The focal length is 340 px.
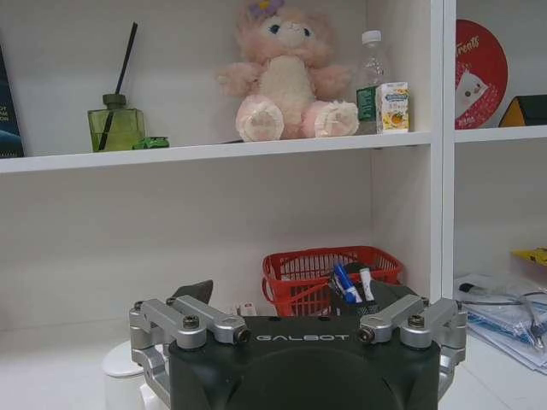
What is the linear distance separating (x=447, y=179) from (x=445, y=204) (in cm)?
3.8

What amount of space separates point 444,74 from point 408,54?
0.082 meters

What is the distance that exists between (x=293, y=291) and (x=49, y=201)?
0.526m

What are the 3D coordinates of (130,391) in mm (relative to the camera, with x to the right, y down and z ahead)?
(-163, 203, 376)

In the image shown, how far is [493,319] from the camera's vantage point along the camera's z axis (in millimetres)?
549

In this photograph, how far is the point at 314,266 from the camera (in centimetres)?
74.7

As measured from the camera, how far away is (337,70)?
1.978 ft

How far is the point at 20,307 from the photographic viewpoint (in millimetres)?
706

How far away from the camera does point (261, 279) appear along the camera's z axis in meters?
0.748

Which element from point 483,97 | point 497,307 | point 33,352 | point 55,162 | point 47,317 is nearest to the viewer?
point 55,162

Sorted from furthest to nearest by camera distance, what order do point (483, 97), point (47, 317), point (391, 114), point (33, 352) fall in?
1. point (47, 317)
2. point (483, 97)
3. point (33, 352)
4. point (391, 114)

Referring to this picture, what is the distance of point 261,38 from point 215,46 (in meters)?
0.122

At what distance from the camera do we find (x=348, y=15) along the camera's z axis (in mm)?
683

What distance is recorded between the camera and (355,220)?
753 mm

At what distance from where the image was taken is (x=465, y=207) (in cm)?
77.6

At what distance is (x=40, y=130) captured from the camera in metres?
0.655

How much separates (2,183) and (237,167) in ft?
1.541

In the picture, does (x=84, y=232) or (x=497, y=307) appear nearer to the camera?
(x=497, y=307)

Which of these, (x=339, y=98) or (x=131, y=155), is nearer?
(x=131, y=155)

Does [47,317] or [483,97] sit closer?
[483,97]

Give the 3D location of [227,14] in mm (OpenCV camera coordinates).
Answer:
(-94, -389, 659)

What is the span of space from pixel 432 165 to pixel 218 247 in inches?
17.65

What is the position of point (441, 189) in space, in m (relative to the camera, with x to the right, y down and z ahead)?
(0.252, -0.033, 0.510)
